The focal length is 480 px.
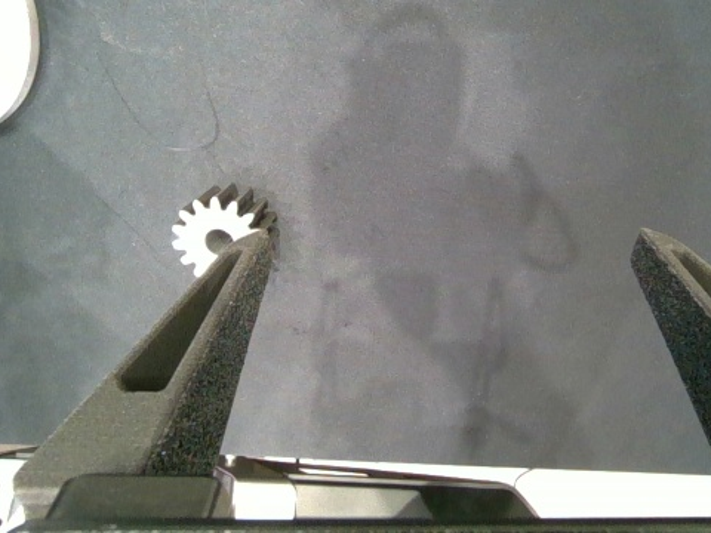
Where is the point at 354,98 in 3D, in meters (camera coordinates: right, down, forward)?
(0.000, -0.090, 0.258)

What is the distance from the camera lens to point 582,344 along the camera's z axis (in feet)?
1.019

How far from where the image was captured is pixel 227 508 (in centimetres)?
6.7

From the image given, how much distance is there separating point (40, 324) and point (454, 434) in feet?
0.951

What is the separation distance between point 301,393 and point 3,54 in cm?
25.1

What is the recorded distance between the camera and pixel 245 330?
0.114 m

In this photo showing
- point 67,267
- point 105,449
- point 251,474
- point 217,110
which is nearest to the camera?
point 105,449

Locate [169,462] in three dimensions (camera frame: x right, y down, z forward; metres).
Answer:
(-0.027, 0.029, 0.075)

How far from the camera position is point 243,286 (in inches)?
4.31

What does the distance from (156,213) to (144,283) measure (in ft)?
0.159

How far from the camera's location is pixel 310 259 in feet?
0.983

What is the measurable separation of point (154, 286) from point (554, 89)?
26.4 centimetres

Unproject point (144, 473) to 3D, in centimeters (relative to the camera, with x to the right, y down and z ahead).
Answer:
(-2.8, 2.8, 6.8)

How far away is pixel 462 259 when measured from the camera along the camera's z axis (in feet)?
0.958

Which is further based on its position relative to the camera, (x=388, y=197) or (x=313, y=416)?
(x=313, y=416)

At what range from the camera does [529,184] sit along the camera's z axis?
26.9 cm

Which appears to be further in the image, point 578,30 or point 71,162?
point 71,162

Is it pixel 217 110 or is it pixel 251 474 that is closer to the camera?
pixel 217 110

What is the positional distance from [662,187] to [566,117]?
0.243ft

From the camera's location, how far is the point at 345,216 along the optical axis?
286 millimetres

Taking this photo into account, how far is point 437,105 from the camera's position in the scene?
0.841 feet

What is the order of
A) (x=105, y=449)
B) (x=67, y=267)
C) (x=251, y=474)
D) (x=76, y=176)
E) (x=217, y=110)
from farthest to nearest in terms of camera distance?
(x=251, y=474), (x=67, y=267), (x=76, y=176), (x=217, y=110), (x=105, y=449)

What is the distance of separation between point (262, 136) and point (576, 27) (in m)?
0.175
